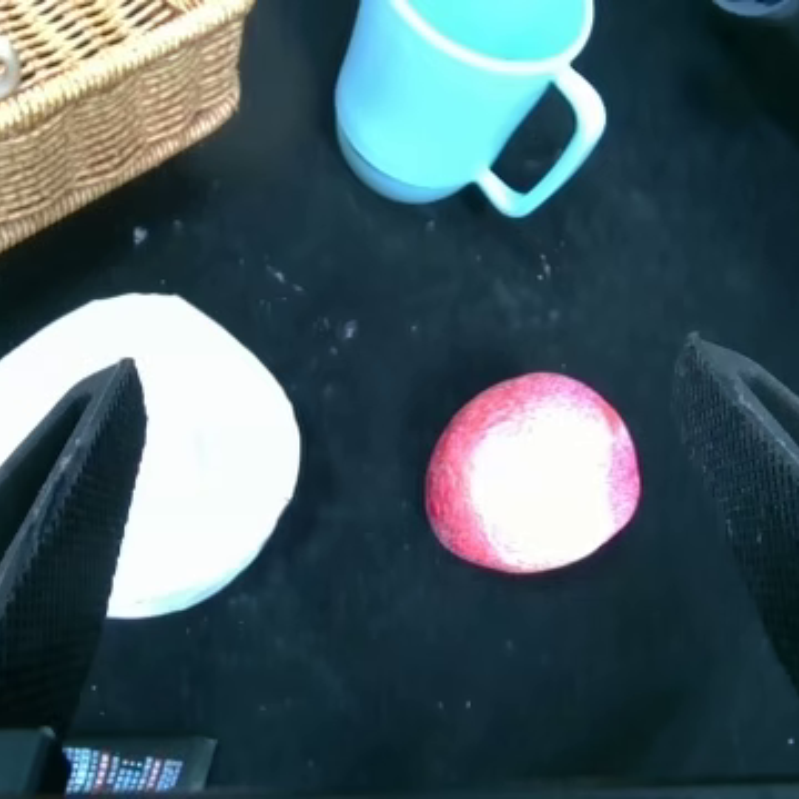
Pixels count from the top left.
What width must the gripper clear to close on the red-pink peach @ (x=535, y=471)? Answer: 7.3 cm
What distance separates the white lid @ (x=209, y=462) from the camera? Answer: 23.1 cm
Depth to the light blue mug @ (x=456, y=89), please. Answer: 24.0 cm
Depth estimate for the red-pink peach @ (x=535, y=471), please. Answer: 22.5 cm
